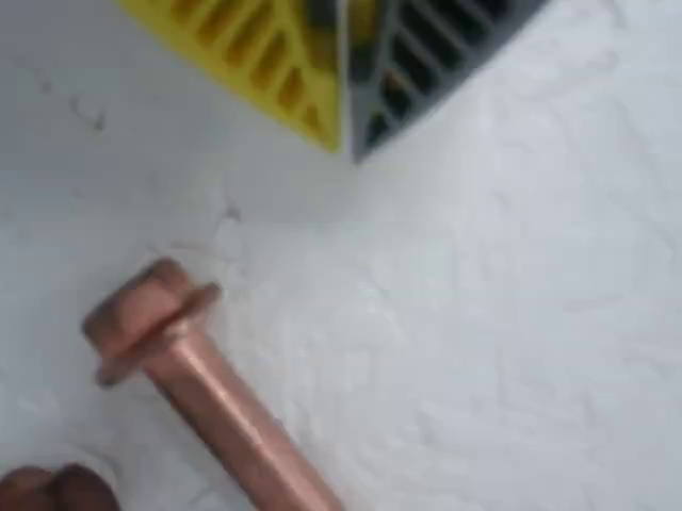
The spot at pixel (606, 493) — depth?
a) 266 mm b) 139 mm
b
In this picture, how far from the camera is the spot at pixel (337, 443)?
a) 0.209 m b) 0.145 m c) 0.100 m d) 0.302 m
b
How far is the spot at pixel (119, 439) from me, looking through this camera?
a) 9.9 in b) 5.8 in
b
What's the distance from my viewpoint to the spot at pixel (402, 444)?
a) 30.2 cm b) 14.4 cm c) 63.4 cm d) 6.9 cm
b
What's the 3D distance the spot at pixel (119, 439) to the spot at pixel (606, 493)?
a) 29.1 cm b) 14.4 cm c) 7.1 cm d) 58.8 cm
b
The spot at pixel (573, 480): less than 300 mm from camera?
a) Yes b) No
a
